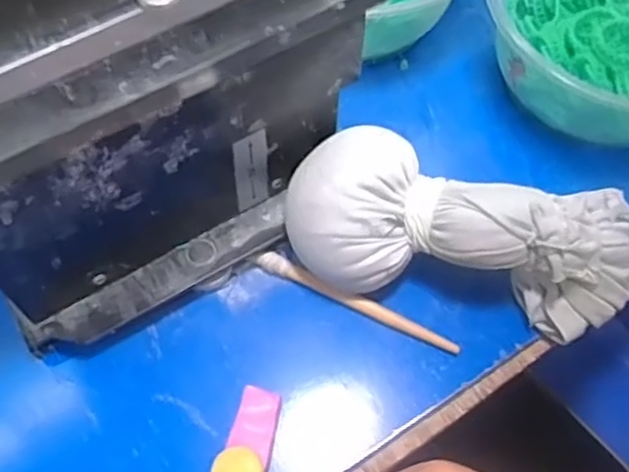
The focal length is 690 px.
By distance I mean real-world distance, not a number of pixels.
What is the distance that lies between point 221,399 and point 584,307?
0.153 m

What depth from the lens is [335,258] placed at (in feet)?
0.901

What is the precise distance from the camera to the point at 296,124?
0.897ft

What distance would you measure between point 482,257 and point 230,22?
144 millimetres

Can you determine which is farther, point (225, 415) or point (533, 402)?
point (533, 402)

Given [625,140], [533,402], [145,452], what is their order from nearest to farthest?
1. [145,452]
2. [625,140]
3. [533,402]

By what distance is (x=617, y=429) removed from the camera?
1.363 feet

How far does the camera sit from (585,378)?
426 millimetres

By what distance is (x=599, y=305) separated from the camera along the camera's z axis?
28.4 centimetres

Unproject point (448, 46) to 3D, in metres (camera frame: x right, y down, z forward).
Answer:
(0.072, -0.101, 0.371)

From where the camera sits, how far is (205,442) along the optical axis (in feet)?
0.891

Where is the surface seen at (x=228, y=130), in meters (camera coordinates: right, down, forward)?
(-0.030, -0.037, 0.243)

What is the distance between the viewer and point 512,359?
29.4 centimetres

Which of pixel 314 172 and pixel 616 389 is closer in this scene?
pixel 314 172

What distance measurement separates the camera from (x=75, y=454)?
26.9 cm

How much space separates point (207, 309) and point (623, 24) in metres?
0.218

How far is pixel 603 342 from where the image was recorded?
43.6cm

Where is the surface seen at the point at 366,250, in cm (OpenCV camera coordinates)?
(2.1, 0.6, 27.5)

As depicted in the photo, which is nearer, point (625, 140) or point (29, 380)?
point (29, 380)

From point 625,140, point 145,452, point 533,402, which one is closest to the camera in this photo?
point 145,452

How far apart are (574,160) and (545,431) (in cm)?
17.0

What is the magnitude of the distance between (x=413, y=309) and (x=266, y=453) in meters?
0.088

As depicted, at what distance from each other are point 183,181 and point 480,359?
143mm
